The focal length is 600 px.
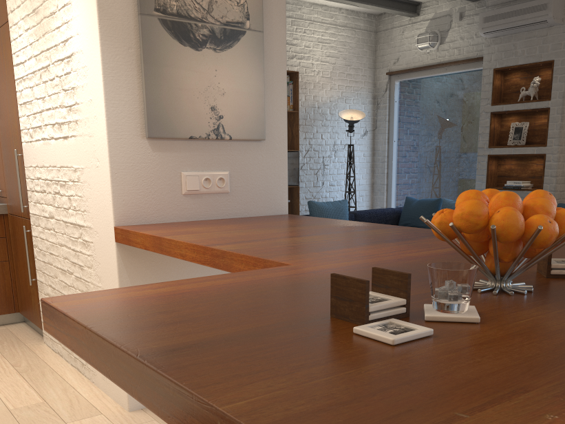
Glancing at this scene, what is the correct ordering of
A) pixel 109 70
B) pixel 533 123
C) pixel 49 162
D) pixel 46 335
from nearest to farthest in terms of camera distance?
pixel 109 70 → pixel 49 162 → pixel 46 335 → pixel 533 123

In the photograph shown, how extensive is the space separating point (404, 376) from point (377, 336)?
17 cm

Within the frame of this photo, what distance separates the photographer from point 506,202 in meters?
1.23

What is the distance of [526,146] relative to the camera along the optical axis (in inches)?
248

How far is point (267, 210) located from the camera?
330 cm

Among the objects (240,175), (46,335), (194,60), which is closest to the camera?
(194,60)

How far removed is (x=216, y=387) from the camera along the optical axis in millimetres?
748

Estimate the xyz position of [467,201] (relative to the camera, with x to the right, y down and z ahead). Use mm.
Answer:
(374, -21, 1220)

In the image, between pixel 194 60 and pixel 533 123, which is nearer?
pixel 194 60

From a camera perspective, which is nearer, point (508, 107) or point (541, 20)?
point (541, 20)

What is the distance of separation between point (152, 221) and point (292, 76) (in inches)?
177

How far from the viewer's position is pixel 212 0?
302 centimetres

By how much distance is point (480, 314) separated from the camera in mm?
1109

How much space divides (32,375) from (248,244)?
80.6 inches

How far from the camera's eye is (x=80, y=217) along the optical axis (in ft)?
10.4

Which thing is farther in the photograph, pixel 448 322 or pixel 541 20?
pixel 541 20

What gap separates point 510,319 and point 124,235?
6.53 feet

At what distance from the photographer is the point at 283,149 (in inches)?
132

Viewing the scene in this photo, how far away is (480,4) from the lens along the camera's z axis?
22.7 ft

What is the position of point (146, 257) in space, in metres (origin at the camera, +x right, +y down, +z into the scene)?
(-0.65, 0.22, 2.90)

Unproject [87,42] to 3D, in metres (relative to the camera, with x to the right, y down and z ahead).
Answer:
(-0.87, -0.74, 2.85)

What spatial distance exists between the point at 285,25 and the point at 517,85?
13.4 ft

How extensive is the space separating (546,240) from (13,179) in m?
3.90
